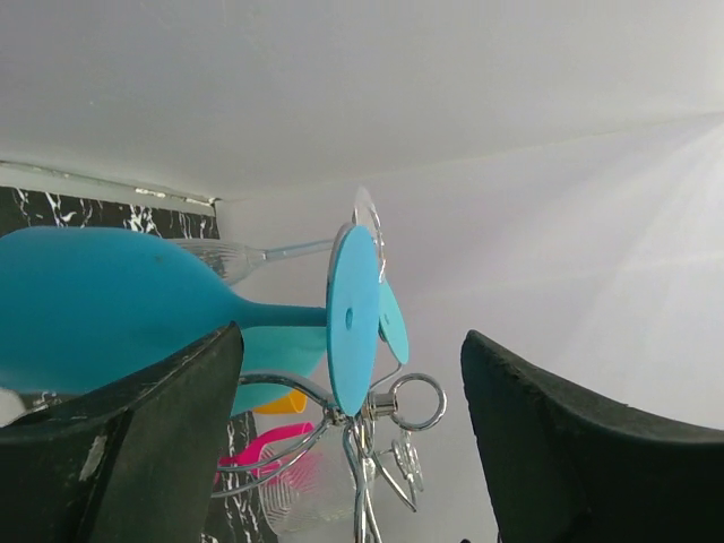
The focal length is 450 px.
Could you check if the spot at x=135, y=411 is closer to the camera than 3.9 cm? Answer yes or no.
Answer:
No
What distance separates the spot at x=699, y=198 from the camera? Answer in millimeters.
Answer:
Approximately 763 mm
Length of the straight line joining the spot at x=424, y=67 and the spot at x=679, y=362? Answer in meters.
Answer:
Approximately 0.708 m
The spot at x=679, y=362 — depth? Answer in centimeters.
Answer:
Approximately 77.0 cm
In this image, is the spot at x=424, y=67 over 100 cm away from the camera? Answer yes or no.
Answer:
No
